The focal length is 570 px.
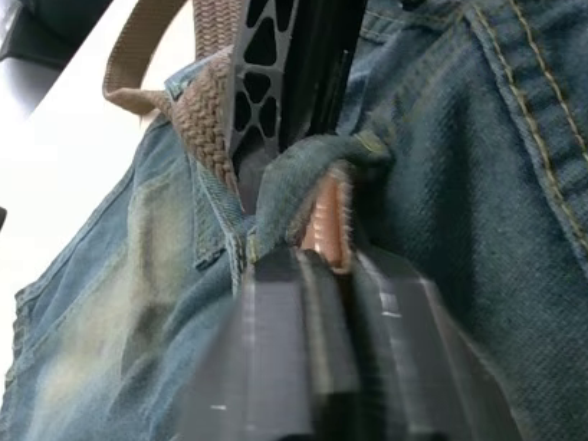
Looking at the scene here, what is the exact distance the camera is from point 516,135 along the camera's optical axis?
124mm

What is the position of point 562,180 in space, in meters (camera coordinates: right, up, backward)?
(0.054, 0.008, -0.115)

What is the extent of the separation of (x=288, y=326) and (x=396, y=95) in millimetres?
97

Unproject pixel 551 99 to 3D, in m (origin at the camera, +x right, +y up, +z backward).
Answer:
(0.056, 0.026, -0.124)

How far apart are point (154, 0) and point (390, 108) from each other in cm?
40.6

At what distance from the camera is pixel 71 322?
34.6 centimetres

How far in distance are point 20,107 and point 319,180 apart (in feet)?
2.980

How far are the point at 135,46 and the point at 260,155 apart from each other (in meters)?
0.370

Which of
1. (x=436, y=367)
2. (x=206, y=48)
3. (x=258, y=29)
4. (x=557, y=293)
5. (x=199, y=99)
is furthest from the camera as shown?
(x=206, y=48)

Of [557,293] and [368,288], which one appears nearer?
[368,288]

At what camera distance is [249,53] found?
0.160 meters

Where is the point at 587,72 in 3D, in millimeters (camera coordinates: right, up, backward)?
(64, 32, -124)

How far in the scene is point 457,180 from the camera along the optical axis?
0.420 ft

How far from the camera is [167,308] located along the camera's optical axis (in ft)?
0.830

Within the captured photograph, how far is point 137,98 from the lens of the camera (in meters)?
0.399

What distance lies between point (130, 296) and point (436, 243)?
0.203m

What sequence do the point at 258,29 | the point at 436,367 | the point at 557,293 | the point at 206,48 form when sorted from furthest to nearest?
the point at 206,48 → the point at 258,29 → the point at 557,293 → the point at 436,367

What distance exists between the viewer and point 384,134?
0.143 metres

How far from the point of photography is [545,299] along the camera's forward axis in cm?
10.8

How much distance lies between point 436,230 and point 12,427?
13.05 inches

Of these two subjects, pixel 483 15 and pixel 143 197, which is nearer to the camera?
pixel 483 15

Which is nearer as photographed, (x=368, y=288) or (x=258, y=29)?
(x=368, y=288)

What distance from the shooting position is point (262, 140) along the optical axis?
165 millimetres
